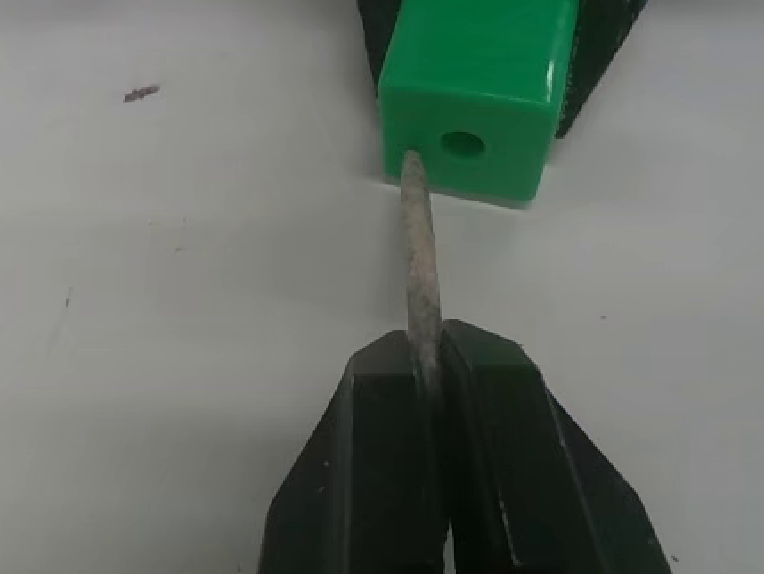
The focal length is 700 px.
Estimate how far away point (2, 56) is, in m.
0.157
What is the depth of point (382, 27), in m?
0.127
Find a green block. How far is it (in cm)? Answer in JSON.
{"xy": [474, 77], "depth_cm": 10.8}
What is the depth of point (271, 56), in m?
0.147
